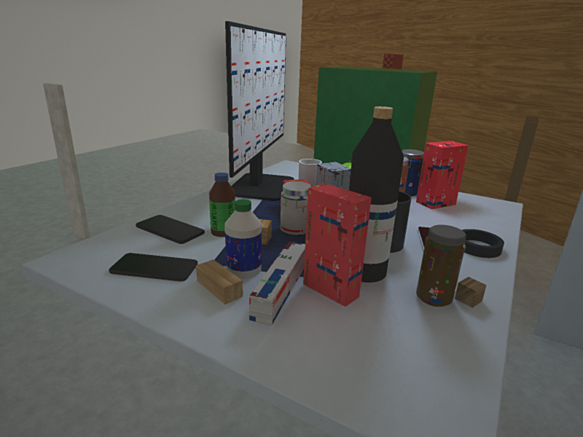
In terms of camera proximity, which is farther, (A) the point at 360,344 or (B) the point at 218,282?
(B) the point at 218,282

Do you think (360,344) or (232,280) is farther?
(232,280)

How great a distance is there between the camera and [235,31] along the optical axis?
852 mm

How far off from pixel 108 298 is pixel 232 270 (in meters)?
0.212

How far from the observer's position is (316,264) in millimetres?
684

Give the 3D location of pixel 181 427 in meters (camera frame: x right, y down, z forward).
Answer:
(-0.417, 0.797, 1.506)

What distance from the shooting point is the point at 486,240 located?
0.912 m

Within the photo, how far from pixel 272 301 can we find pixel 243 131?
1.709ft

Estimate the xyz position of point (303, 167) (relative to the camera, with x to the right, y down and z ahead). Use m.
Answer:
(0.034, -0.144, 1.109)

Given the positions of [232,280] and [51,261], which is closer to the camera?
[232,280]

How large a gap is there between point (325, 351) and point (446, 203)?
0.718m

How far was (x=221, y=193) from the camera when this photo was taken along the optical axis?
2.820 feet

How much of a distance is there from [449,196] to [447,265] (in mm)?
534

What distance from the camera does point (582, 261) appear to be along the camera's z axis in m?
1.867

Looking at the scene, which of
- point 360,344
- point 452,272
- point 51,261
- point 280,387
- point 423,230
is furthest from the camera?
point 423,230

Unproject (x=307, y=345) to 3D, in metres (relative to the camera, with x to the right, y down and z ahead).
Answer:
(0.023, 0.185, 0.576)

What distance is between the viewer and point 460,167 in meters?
1.093

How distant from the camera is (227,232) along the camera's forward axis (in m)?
0.714

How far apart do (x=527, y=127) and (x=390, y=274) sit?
1935 millimetres

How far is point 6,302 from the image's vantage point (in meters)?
2.186

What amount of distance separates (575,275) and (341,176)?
1.588 metres

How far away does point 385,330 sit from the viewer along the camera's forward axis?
614 millimetres

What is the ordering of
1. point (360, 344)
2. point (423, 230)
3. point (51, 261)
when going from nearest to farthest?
1. point (360, 344)
2. point (51, 261)
3. point (423, 230)
